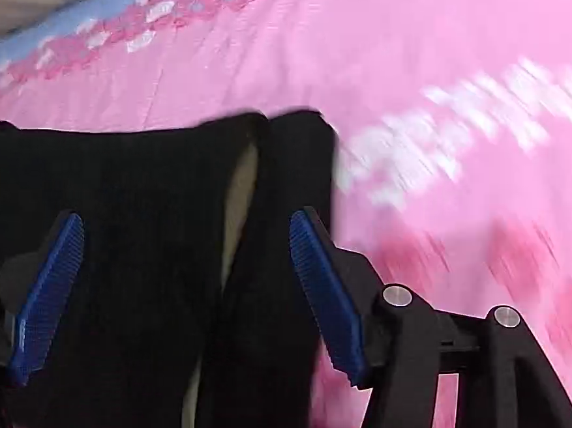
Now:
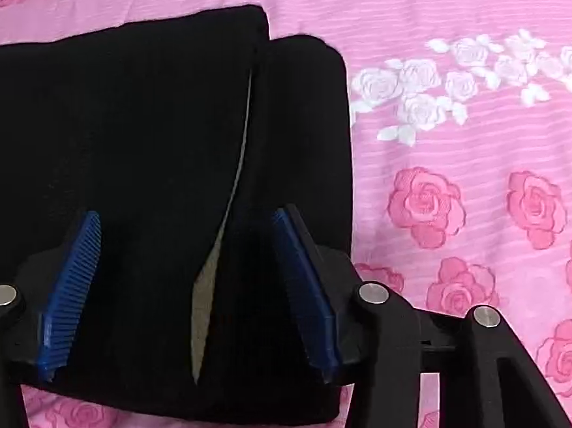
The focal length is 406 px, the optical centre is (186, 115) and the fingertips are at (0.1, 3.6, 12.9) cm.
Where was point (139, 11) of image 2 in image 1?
[167, 83]
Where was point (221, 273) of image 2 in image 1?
[211, 346]
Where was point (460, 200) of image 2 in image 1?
[445, 262]
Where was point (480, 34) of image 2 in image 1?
[479, 73]
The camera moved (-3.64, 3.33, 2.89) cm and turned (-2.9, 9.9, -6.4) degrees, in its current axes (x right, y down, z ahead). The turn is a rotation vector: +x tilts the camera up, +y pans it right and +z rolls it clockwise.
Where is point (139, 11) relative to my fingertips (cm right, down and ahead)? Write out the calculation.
In image 1: (167, 83)
Lens distortion: too large to triangulate
Depth ≈ 32.8 cm
Right of the camera ≈ -3.9 cm
Down from the camera ≈ -8.7 cm
From the fingertips = (right, down, depth) - fingertips = (-3.9, -8.7, 32.8) - (0.1, 3.6, 12.9) = (-4.0, -12.3, 19.9) cm
Between the fingers? no
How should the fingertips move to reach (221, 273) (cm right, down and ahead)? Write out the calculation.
In image 1: (211, 346)
Lens distortion: noticeable, but triangulation still works here
With the camera's turn undone = (211, 346) rotated by (2.9, -9.9, 6.4) degrees = (117, 319)
Disparity in x = 117 - 221 = -104 px
Pixels from centre = 117 - 186 = -69 px
Depth = (focal length × move right - pixels from centre × move ahead) / disparity = (406 × (-3.64) - (-69) × 2.89) / (-104) = (-1477.84 - (-199.41)) / (-104) = -1278.43 / (-104) = 12.3 cm
Right of the camera ≈ 1.1 cm
Down from the camera ≈ 5.1 cm
From the fingertips = (right, down, depth) - fingertips = (1.1, 5.1, 12.3) - (0.1, 3.6, 12.9) = (1.0, 1.5, -0.6) cm
Between the fingers? maybe
